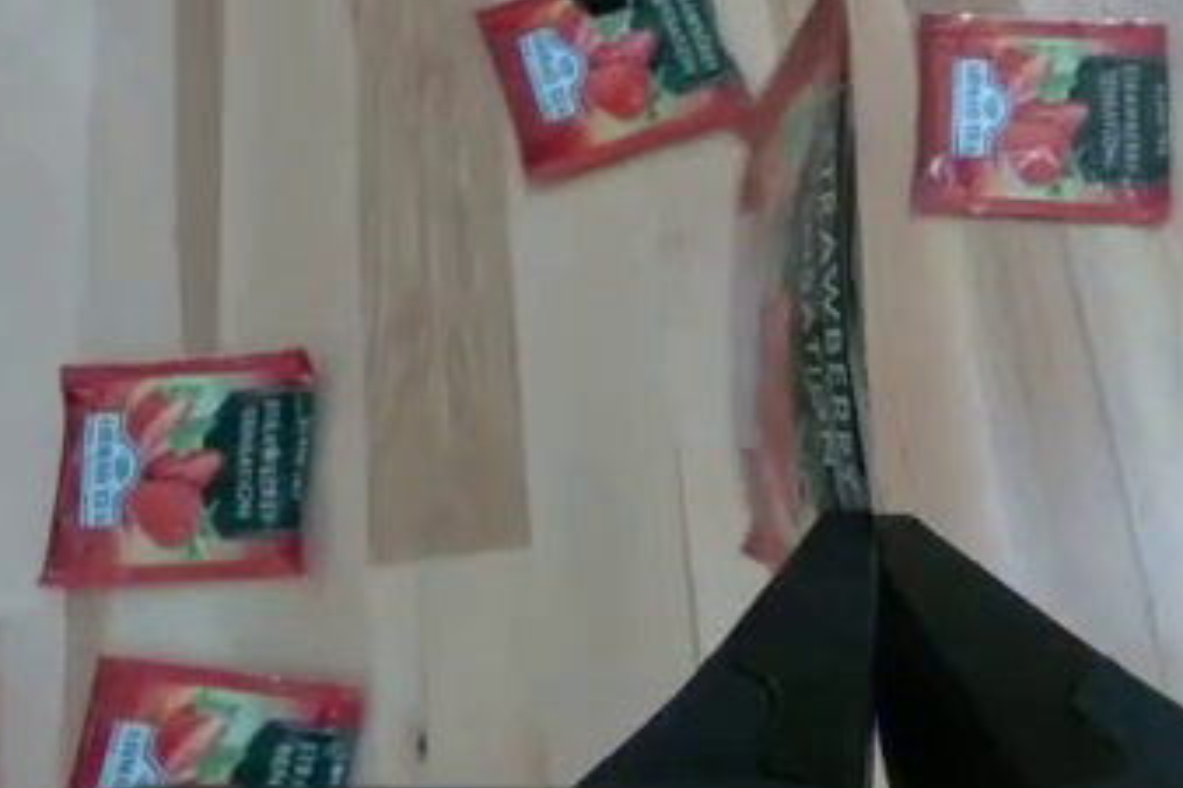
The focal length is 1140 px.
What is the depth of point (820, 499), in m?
0.116
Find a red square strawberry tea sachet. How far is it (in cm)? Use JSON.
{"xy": [621, 82], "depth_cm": 35.2}
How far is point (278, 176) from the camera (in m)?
0.352
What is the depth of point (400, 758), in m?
0.300
